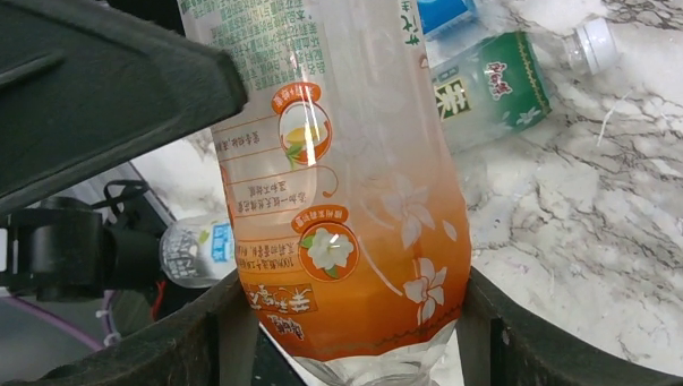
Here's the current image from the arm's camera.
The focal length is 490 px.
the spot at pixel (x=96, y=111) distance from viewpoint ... 11 centimeters.
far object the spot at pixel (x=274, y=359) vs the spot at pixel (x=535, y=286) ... The spot at pixel (x=274, y=359).
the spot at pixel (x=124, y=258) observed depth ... 48 centimeters.
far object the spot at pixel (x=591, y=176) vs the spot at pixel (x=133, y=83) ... The spot at pixel (x=591, y=176).
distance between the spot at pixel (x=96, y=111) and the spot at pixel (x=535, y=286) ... 29 centimeters.
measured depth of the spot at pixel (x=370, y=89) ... 11 centimeters.
